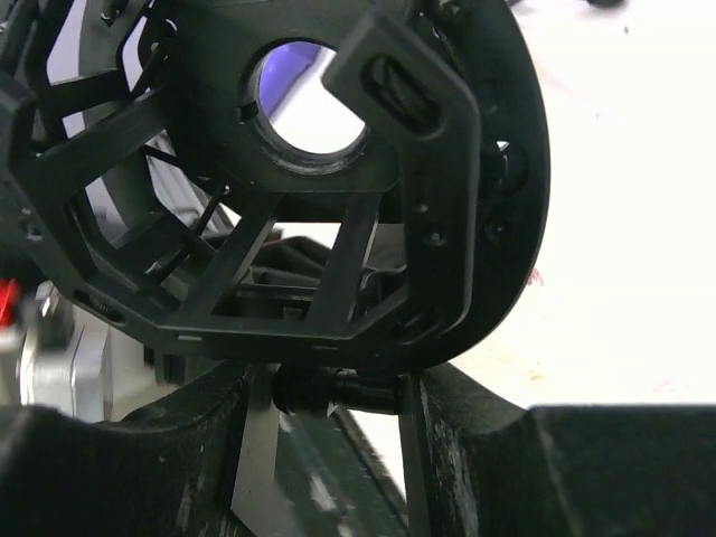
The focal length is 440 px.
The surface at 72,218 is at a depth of 9.4 cm.
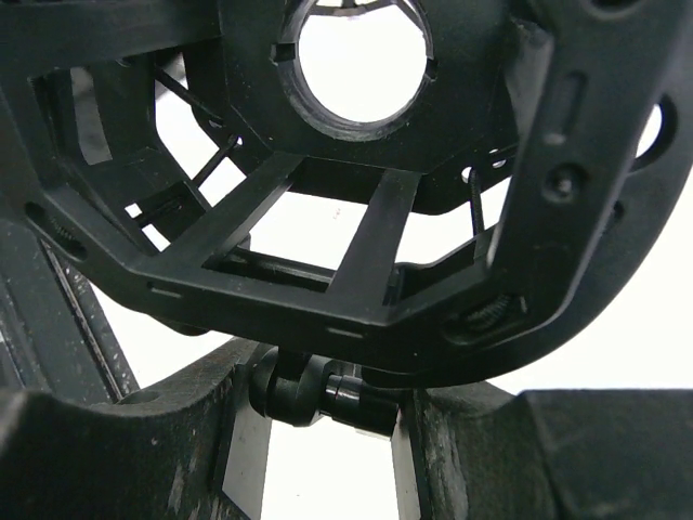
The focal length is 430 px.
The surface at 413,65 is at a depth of 44.2 cm.
